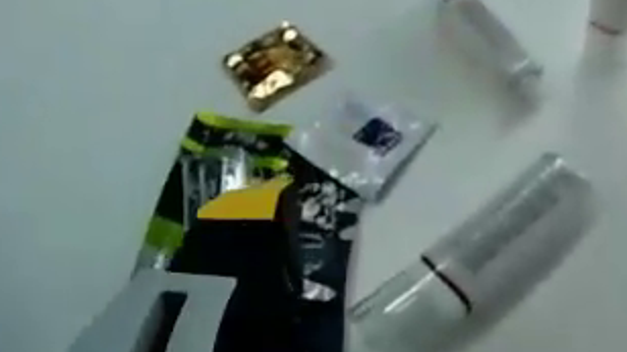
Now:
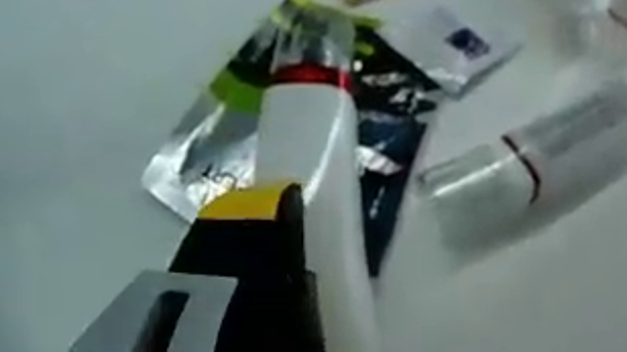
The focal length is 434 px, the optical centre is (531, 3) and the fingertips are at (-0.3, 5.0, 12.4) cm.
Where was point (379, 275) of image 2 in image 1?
out of view
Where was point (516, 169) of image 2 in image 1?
[439, 290]
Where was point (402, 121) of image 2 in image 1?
[326, 241]
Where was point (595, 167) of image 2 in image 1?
[530, 262]
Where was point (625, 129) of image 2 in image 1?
[555, 214]
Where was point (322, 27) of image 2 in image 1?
[232, 145]
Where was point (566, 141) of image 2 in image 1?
[490, 246]
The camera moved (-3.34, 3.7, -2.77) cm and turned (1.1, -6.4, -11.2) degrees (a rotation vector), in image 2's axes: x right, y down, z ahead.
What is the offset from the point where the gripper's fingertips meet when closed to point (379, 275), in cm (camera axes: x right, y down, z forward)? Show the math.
Same point in image 1: out of view, so can't triangulate
Depth by eye: about 13.5 cm
Right of the camera: about -5.8 cm
Down from the camera: about 10.5 cm
From the fingertips = (right, down, depth) - fingertips = (-5.8, 10.5, 13.5) - (-0.3, 5.0, 12.4) = (-5.5, 5.5, 1.1) cm
If I closed now, would that point be between the fingertips? no
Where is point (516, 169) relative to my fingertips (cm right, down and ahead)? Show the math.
Same point in image 1: (439, 290)
Lens distortion: too large to triangulate
Depth by eye: about 16.2 cm
Right of the camera: about -0.6 cm
Down from the camera: about 6.6 cm
From the fingertips = (right, down, depth) - fingertips = (-0.6, 6.6, 16.2) - (-0.3, 5.0, 12.4) = (-0.3, 1.6, 3.8) cm
If I closed now, would that point be between the fingertips? no
